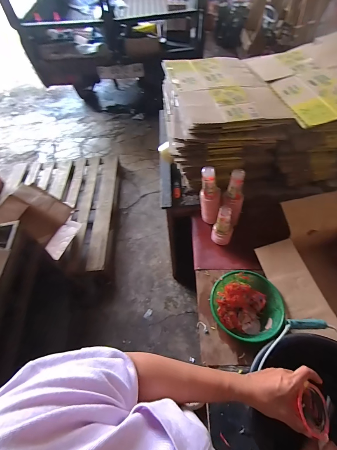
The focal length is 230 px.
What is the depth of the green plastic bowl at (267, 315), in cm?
72.3
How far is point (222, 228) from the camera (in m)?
0.835
